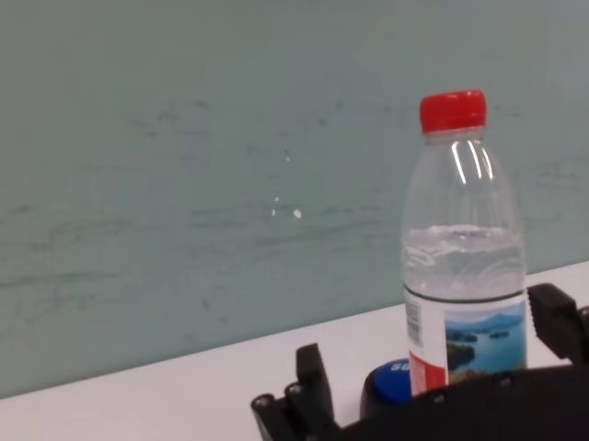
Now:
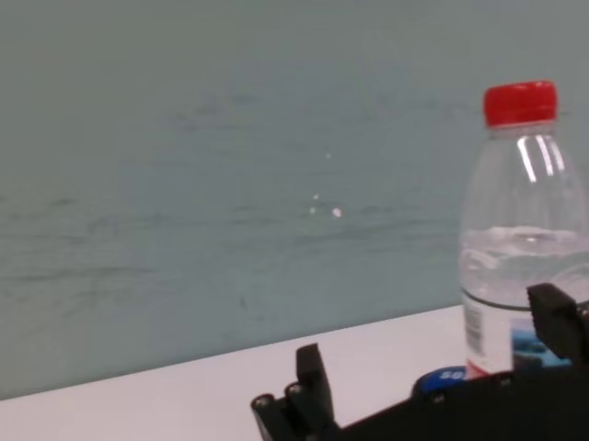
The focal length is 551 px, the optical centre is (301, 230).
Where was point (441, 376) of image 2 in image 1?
[392, 368]
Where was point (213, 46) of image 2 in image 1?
[171, 52]
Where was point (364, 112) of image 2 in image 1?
[321, 117]
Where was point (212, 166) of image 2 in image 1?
[171, 170]
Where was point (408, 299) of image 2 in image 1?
[366, 297]
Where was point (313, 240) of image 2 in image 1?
[273, 241]
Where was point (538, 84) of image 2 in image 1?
[468, 93]
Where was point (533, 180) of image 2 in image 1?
[464, 182]
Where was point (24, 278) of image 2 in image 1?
out of view
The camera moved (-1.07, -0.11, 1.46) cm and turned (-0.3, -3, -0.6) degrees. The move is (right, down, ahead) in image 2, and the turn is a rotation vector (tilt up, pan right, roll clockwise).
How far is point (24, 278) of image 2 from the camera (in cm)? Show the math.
Same point in image 1: out of view, so can't triangulate
Depth by eye ≈ 46.6 cm
